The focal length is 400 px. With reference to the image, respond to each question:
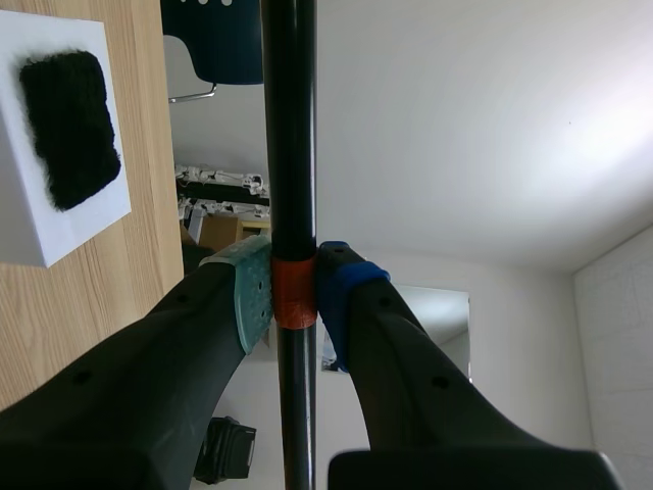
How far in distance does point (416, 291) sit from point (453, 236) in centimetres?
54.4

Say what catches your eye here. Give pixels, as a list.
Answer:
- rod [290,123]

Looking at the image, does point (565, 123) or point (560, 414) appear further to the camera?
point (560, 414)

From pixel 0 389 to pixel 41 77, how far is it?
0.272 metres

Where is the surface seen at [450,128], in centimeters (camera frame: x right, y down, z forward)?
(49.8, -48.7, 168.9)

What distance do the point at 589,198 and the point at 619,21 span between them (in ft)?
3.373

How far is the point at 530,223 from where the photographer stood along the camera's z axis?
229.4cm

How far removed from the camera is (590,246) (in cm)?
243.5

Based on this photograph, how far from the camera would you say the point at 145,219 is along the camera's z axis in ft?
1.795

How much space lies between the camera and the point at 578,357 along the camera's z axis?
2650 millimetres

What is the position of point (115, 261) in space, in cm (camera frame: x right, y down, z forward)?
(-26.7, 2.3, 48.7)

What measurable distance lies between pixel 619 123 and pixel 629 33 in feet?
1.399

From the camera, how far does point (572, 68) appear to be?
1329 millimetres

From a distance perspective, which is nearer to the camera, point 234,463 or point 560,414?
point 234,463

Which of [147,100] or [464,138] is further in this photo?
[464,138]

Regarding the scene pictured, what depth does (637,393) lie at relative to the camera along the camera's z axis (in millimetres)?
2127

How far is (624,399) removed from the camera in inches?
87.11

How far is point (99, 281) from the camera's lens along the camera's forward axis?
1.504ft
